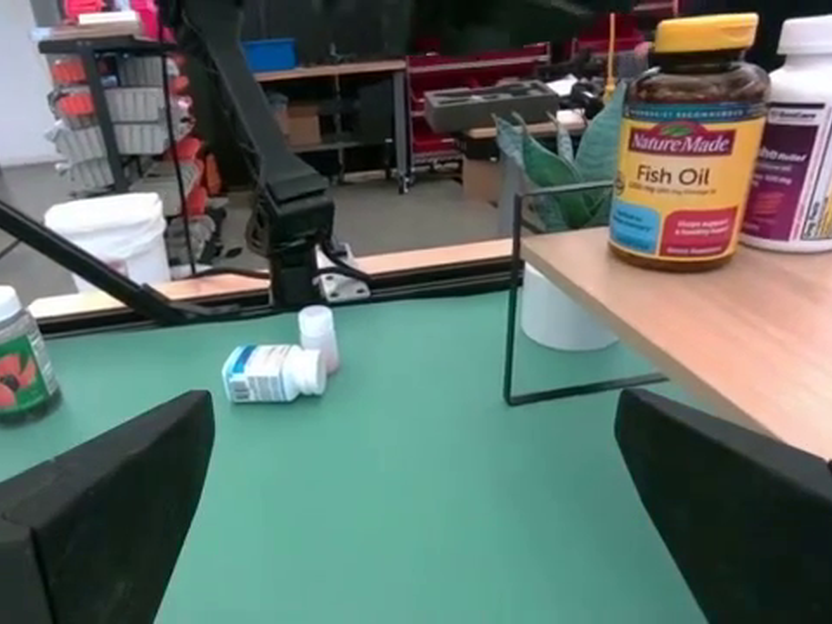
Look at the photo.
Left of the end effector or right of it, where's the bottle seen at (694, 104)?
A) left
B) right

B

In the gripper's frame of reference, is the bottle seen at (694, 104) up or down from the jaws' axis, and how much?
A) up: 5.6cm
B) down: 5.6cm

A

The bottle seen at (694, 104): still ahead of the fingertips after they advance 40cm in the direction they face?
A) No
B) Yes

A

